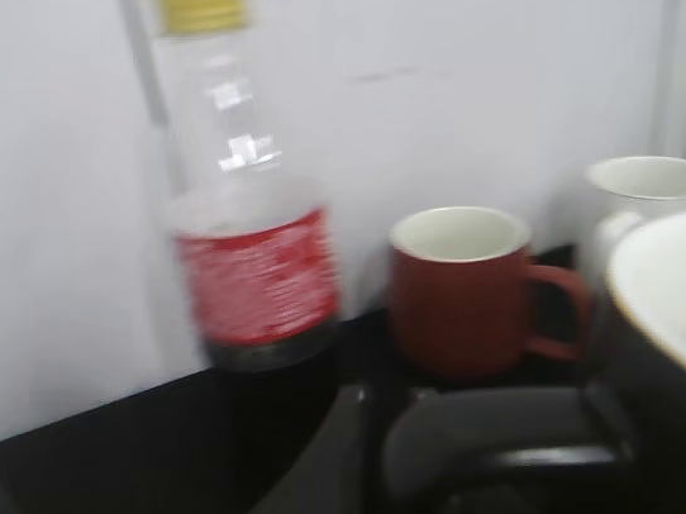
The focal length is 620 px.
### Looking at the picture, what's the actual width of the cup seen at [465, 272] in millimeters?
About 112mm.

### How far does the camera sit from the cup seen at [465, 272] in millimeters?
About 351mm.

